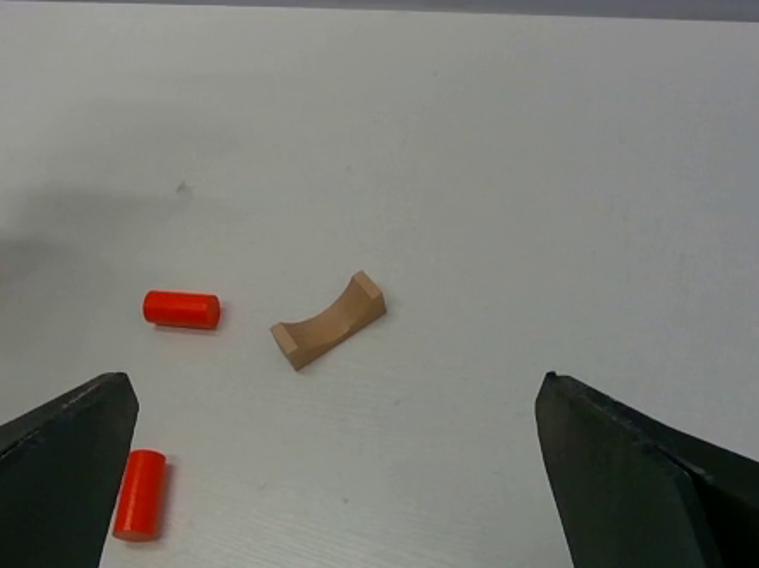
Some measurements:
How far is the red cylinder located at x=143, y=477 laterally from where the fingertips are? 112 millimeters to the left.
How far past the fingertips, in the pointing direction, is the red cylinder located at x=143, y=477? 99 millimeters.
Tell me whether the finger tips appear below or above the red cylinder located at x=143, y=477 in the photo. Above.
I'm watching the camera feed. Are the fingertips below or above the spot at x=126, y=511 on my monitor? Above.
